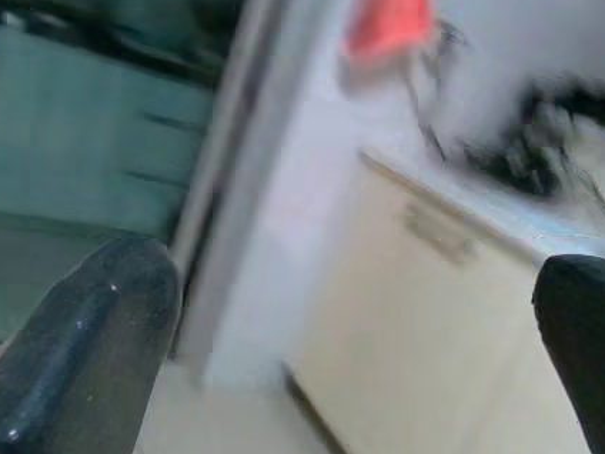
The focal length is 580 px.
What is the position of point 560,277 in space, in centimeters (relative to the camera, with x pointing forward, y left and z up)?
(9.5, -4.2, -0.8)

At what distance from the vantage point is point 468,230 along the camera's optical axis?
111.7cm

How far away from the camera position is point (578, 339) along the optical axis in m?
0.088

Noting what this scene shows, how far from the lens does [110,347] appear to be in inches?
2.86

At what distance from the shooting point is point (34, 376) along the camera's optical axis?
0.206ft

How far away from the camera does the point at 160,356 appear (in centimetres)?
9.2

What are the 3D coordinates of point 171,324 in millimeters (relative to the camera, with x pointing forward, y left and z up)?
(98, 22, -16)

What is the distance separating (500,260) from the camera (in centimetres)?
105.1

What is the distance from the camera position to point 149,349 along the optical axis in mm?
85

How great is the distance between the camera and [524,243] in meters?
1.004

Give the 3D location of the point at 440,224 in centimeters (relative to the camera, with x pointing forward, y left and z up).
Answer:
(117.6, -27.8, 0.4)

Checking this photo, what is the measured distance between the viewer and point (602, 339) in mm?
82
